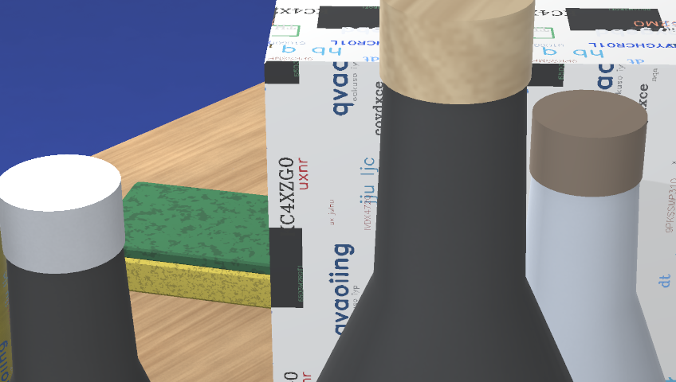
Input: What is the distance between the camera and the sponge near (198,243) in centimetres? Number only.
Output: 79.7
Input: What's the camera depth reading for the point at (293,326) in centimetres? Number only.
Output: 57.6
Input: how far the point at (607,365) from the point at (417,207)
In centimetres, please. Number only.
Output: 14.2
